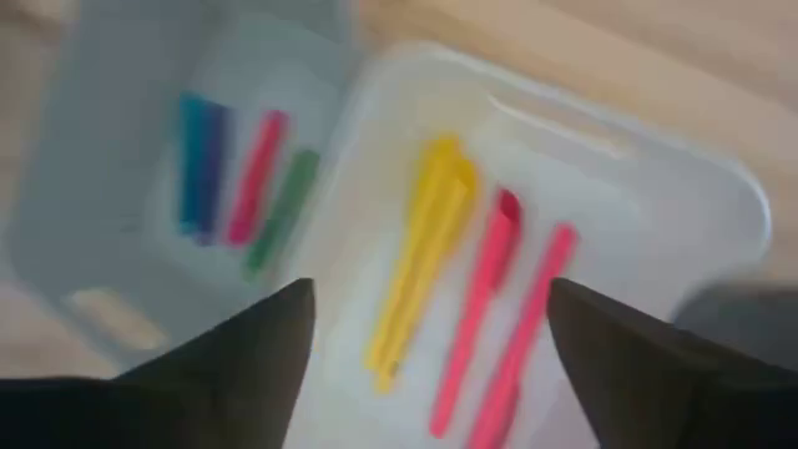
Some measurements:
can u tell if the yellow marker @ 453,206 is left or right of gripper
Horizontally, the yellow marker @ 453,206 is offset from the gripper to the right.
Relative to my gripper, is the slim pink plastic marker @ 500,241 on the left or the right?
To grasp the slim pink plastic marker @ 500,241, the jaws have to slide right.
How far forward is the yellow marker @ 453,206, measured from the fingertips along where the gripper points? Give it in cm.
In the gripper's forward direction, the gap from the tips to the yellow marker @ 453,206 measures 10.9 centimetres.
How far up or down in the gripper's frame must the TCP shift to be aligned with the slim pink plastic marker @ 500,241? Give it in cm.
In the gripper's own frame, the vertical correction needed to align with the slim pink plastic marker @ 500,241 is 2.6 centimetres down.
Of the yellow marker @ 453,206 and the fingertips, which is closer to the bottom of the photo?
The fingertips are nearer the bottom of the photo than the yellow marker @ 453,206.
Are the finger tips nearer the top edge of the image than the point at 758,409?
Yes.
